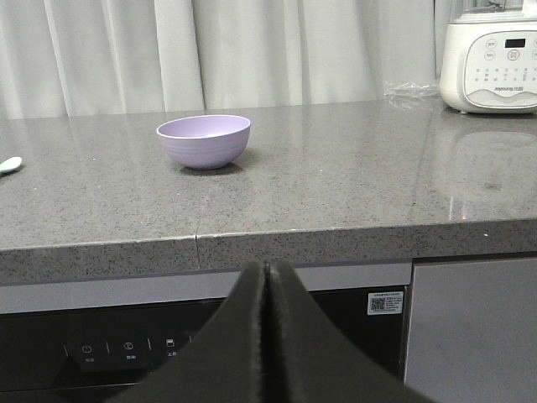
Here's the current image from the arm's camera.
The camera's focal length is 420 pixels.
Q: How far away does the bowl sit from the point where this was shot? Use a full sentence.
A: The bowl sits 0.538 m from the camera.
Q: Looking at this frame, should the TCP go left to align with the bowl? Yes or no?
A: yes
